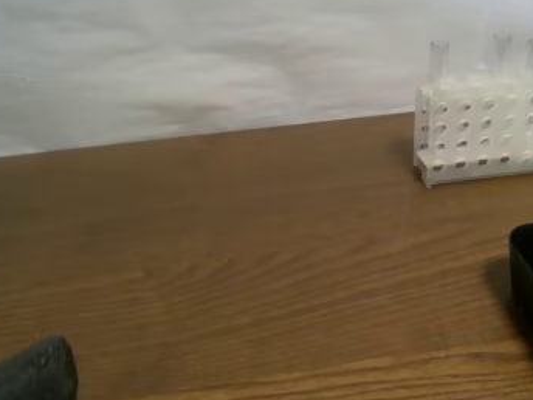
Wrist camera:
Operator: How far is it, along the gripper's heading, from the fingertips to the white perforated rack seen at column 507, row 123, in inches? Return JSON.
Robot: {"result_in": 15.1}
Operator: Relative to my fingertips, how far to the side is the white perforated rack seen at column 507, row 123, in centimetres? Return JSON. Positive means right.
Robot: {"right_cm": 16.8}
